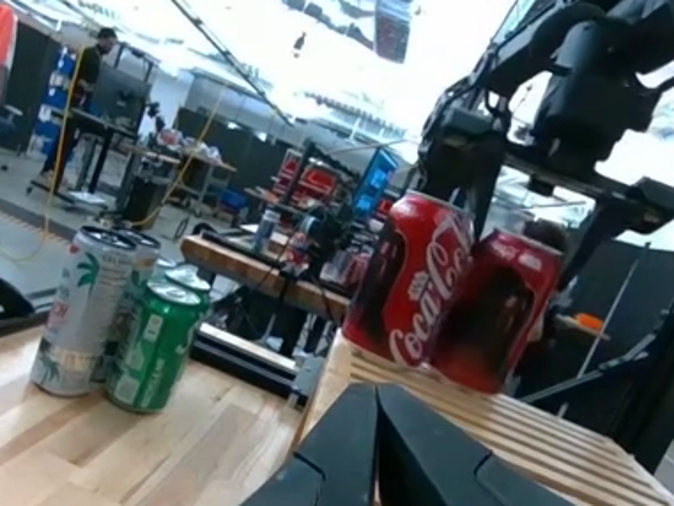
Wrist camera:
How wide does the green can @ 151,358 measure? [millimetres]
61 millimetres
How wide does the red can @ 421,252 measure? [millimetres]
70 millimetres
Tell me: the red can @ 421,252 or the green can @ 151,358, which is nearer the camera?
The red can
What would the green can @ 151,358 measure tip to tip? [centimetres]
13.1 centimetres
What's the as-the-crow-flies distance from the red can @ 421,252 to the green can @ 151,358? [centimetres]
29.2 centimetres
